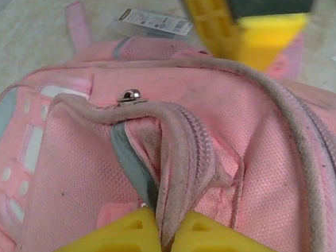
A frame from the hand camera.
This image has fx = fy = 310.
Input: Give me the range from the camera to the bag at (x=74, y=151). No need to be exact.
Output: about 13 centimetres
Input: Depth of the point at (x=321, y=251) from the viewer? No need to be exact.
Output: about 8 centimetres
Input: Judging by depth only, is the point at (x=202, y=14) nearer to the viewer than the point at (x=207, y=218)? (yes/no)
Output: no
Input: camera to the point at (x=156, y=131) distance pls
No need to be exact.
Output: about 10 centimetres
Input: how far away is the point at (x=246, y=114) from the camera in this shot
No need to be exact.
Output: about 11 centimetres
